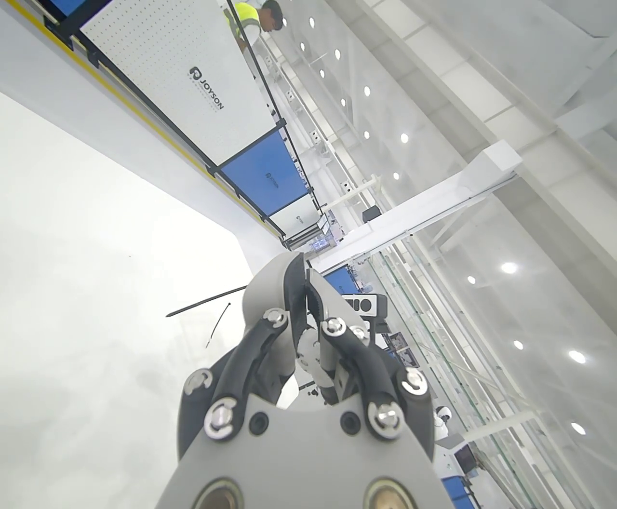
1. ceiling visible?
yes
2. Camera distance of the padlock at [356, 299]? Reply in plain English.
This photo doesn't show any padlock.
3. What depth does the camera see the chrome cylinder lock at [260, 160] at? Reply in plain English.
I'd need a view that shows the chrome cylinder lock, and this one doesn't.
4. Estimate how far the surface at [457, 62] lies from the surface at [100, 156] in the physical scene. Reply in plain English.
The distance of the surface at [100, 156] from the surface at [457, 62] is about 4.14 m.
